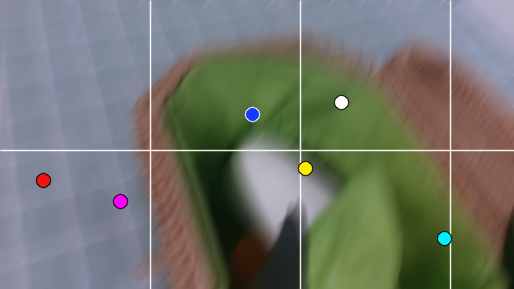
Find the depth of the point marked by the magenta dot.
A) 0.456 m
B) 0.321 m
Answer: B)
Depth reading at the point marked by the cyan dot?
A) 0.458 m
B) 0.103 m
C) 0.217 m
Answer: C)
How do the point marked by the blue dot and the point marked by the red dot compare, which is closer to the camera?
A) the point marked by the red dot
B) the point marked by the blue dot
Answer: B)
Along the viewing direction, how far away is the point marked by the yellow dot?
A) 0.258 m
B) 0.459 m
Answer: A)
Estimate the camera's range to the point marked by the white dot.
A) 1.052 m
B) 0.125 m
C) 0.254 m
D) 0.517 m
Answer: C)
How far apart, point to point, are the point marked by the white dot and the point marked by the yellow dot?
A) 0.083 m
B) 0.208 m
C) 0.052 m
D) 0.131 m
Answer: C)
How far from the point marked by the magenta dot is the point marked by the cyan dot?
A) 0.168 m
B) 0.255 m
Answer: B)
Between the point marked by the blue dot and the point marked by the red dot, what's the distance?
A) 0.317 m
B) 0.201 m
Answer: B)
